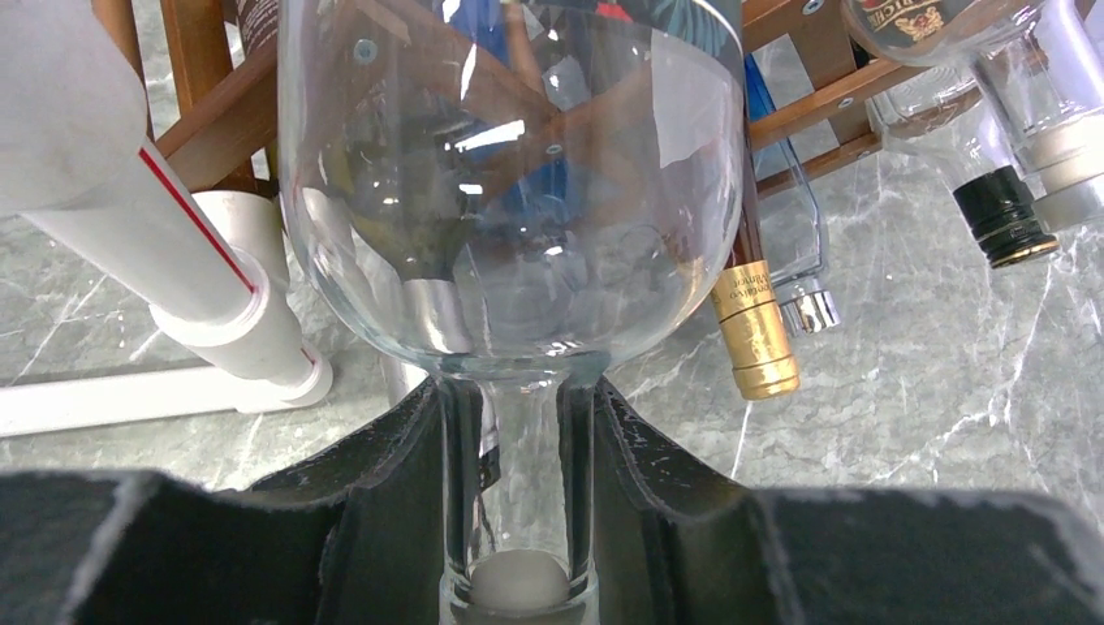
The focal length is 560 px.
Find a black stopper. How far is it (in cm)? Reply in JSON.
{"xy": [995, 198], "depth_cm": 28.4}
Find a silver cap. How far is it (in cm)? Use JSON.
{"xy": [810, 315], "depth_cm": 32.5}
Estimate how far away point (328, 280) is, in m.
0.102
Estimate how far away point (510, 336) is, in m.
0.098
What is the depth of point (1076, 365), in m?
0.465
